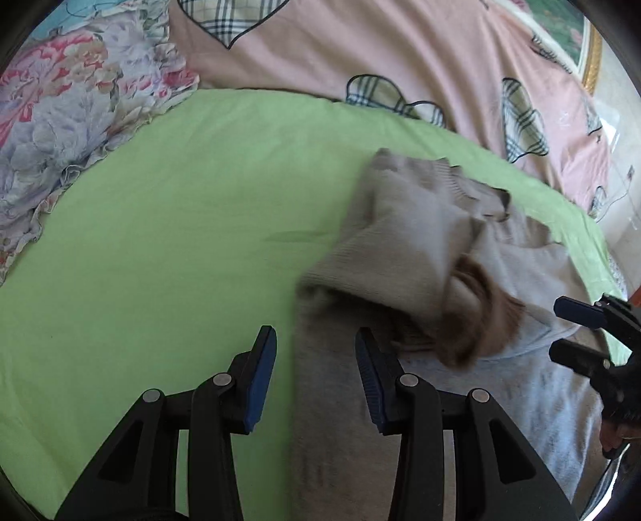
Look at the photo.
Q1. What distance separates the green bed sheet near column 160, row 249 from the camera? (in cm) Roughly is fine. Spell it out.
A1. seventeen centimetres

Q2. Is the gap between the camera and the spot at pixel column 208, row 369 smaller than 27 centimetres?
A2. yes

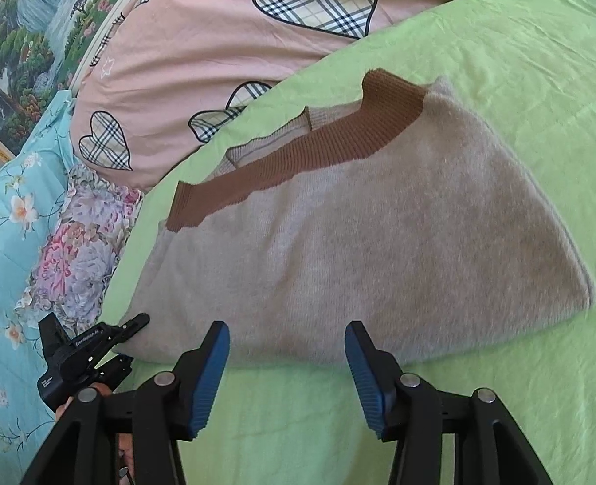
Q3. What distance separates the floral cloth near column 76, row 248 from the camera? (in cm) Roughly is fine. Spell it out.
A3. fifty-three centimetres

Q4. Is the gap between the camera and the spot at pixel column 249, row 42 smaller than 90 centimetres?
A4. yes

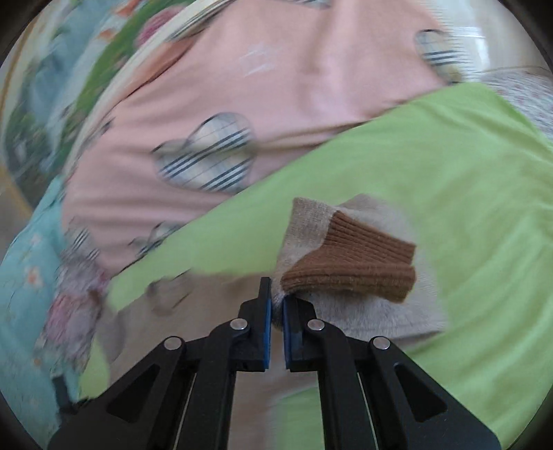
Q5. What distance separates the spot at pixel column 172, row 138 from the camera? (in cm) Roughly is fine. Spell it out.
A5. thirty-six centimetres

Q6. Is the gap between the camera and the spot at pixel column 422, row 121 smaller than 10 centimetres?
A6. no

